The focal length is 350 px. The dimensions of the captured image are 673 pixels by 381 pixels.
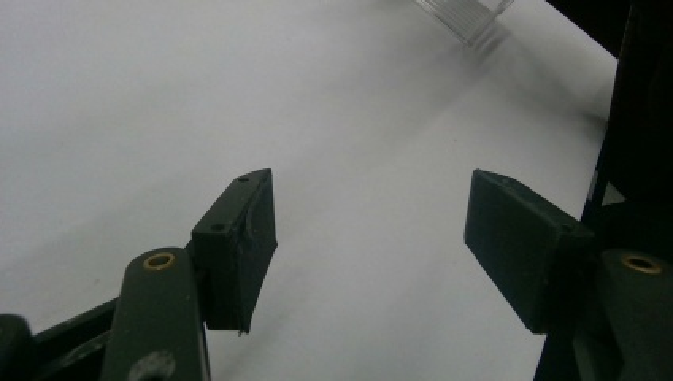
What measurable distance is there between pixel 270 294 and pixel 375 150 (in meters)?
0.113

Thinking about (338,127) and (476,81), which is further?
(476,81)

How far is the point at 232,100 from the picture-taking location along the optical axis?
7.85 inches

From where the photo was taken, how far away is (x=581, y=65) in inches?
15.91

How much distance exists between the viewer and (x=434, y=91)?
0.904ft

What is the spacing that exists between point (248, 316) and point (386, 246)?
0.123 metres

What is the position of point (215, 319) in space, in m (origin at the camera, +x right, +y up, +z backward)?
(-0.027, -0.028, -0.075)

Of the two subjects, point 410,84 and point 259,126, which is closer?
point 259,126

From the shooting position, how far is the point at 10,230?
13.3 centimetres

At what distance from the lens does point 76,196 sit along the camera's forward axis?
0.147m

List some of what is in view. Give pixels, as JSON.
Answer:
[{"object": "rack", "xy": [467, 16]}]

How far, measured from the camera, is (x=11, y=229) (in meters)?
0.133

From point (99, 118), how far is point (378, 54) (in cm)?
19.5

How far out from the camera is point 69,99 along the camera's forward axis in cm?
16.5

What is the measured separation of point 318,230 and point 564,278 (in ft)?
0.404

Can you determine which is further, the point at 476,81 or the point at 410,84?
the point at 476,81

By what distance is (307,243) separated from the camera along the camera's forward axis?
0.575ft

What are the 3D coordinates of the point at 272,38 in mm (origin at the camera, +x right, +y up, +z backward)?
(-44, 104, -236)
